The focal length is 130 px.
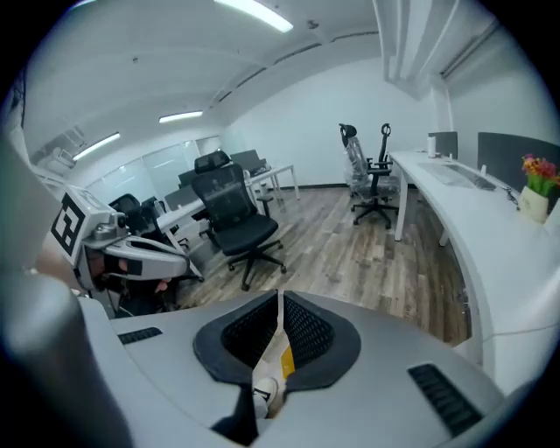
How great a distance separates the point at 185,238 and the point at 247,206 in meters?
2.04

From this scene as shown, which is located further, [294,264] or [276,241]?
[276,241]

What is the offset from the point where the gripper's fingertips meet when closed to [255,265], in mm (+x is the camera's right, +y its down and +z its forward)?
(-258, 363, 1272)

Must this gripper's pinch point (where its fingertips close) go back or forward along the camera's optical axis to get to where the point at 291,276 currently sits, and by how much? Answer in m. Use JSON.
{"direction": "forward", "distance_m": 1.018}

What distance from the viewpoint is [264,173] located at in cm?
209.4

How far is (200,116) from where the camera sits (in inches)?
120.64

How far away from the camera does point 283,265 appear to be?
1.19m

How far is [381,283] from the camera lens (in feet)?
2.61

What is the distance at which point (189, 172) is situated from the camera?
65.19 inches

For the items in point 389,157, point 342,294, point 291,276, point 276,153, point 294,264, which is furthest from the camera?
point 276,153

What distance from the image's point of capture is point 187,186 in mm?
1556

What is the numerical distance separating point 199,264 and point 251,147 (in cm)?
348.1

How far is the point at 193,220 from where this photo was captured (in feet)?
11.93

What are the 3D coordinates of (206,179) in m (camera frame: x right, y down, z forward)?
(-0.698, -0.447, 1.123)

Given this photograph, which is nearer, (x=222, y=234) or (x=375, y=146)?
(x=222, y=234)

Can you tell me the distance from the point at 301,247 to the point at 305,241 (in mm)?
113

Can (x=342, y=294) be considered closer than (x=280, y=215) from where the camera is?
Yes

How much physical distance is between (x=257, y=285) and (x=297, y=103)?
341.9cm

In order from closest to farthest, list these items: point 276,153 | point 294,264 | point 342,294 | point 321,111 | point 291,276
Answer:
point 342,294, point 291,276, point 294,264, point 321,111, point 276,153

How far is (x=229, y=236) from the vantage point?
3.592ft

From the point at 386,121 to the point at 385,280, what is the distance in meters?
2.58

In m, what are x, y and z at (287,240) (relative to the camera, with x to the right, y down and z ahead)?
(0.085, 0.166, 1.632)

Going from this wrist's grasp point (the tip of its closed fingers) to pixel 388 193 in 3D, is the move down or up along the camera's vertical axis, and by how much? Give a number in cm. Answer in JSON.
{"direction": "up", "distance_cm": 39.2}

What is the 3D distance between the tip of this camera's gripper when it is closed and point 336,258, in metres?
1.20

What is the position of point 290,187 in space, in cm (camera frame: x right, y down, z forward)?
(26.7, -110.5, 364.0)

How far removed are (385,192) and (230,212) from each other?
1595 mm

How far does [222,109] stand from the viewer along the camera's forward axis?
3.36 meters
